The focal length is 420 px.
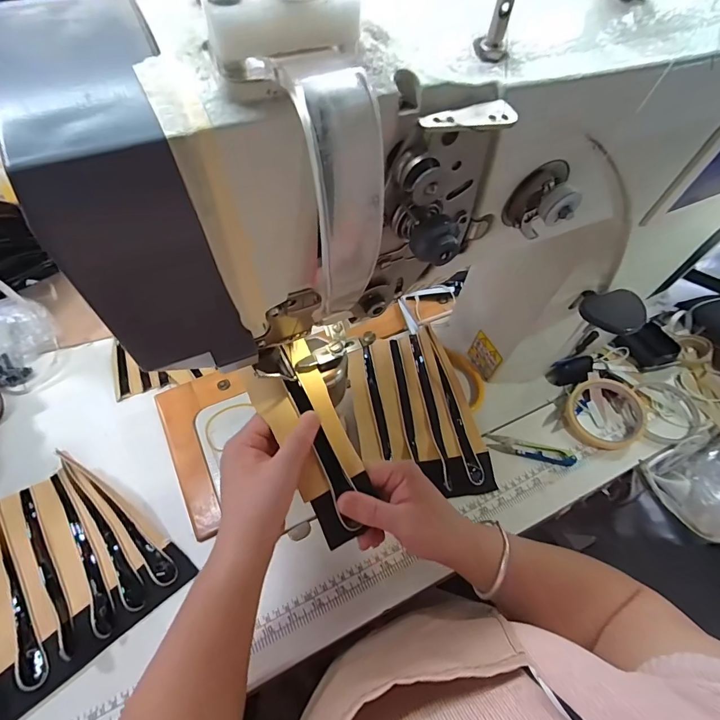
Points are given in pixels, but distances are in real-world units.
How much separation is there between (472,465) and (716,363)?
1.295 ft

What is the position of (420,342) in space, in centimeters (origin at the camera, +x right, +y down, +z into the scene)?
(8.0, -2.4, 55.6)

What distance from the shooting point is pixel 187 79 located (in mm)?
137

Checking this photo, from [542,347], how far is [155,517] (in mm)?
510

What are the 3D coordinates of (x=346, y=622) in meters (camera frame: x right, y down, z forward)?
(-0.013, 0.255, 0.406)

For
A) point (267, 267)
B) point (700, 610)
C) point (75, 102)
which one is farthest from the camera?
point (700, 610)

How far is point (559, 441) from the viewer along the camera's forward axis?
0.52m

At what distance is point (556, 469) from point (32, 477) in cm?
61.1

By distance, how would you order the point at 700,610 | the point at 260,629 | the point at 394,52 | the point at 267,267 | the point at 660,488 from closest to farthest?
the point at 394,52
the point at 267,267
the point at 260,629
the point at 660,488
the point at 700,610

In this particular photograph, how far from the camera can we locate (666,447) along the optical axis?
0.51 meters

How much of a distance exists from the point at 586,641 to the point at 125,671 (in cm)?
39.9

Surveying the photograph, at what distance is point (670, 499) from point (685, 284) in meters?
0.30

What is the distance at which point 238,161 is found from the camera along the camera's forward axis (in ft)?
0.48

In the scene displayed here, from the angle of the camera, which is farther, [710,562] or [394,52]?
[710,562]

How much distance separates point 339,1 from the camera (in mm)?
129

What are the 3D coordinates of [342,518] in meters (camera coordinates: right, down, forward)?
(-0.014, 0.122, 0.320)

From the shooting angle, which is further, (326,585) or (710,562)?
(710,562)

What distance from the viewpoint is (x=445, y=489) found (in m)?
0.47

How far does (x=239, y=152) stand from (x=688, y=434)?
0.60 metres

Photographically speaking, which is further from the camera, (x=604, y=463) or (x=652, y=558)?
(x=652, y=558)

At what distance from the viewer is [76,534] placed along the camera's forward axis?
445 mm

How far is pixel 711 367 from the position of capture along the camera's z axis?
574 mm

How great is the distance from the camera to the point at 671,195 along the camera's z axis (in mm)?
283
